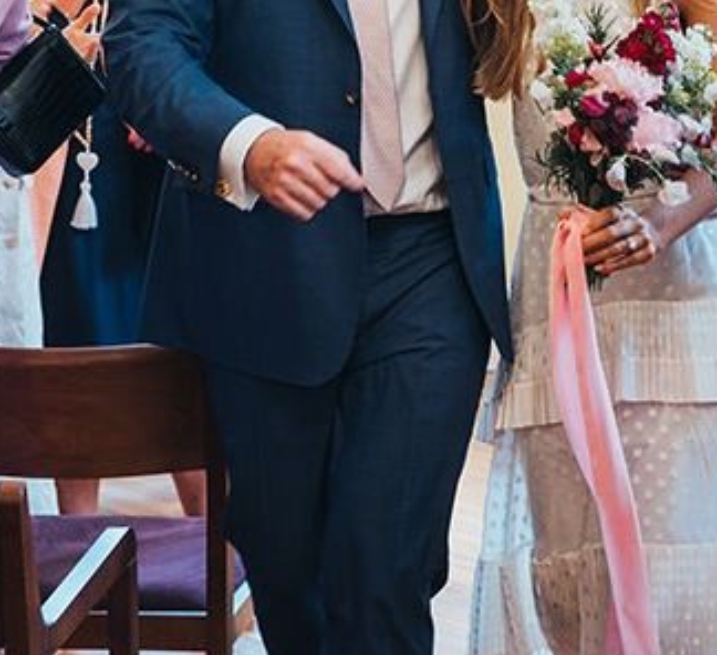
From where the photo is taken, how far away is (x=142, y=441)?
2968mm

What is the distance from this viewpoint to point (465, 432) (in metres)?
3.10

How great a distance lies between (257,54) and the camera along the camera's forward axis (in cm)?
304

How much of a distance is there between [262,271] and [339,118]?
0.82 ft

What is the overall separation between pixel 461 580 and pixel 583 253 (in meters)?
2.38

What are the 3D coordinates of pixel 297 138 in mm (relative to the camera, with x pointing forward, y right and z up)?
(2709, -79, 246)

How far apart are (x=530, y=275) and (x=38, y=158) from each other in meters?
0.79

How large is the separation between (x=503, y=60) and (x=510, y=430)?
0.60 meters

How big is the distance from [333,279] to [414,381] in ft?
0.64

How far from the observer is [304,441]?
3.08m

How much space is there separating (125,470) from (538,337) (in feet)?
2.30

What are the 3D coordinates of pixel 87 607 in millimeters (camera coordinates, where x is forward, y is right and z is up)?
(2522, -325, -334)

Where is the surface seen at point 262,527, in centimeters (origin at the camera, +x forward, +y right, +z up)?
(313, -14, -30)

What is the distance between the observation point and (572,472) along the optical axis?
10.8 ft

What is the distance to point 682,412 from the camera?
322 cm

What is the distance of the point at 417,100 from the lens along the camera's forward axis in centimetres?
308

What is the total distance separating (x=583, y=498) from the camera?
3.30m

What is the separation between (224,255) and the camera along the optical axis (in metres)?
3.06
